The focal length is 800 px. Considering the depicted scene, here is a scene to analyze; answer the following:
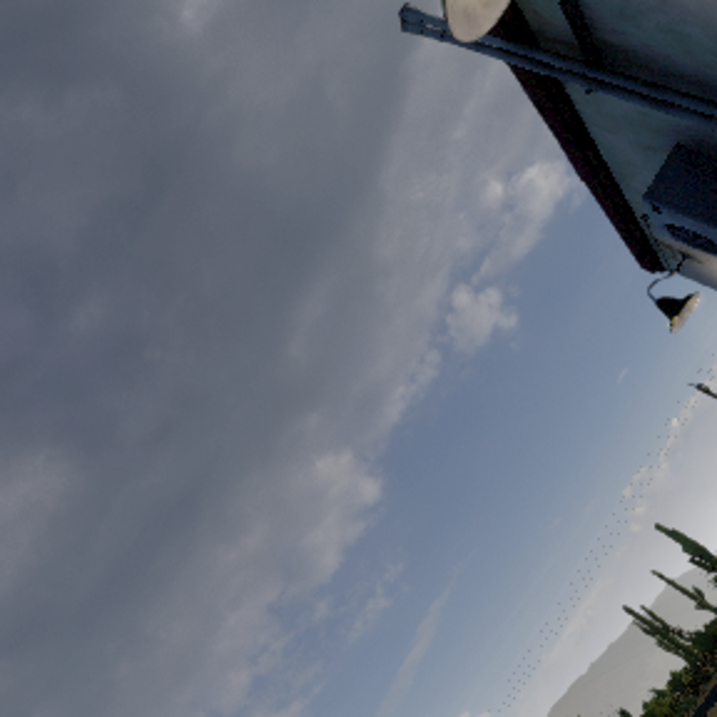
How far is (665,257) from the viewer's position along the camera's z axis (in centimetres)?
919

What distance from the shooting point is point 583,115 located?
597 centimetres

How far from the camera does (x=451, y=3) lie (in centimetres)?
313

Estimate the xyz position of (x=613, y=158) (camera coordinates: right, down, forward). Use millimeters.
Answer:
(1859, -1462, 6590)

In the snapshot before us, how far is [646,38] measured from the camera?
4.34 m

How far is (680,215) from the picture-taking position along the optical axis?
534 centimetres

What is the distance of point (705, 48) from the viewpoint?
4134 mm

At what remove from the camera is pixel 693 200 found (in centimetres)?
530

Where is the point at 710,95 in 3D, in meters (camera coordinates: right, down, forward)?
(1.77, -1.32, 4.62)

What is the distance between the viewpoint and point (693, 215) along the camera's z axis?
17.3 feet

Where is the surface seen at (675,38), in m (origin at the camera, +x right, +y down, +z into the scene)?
(1.44, -1.46, 4.18)

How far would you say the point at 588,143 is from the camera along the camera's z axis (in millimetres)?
6364
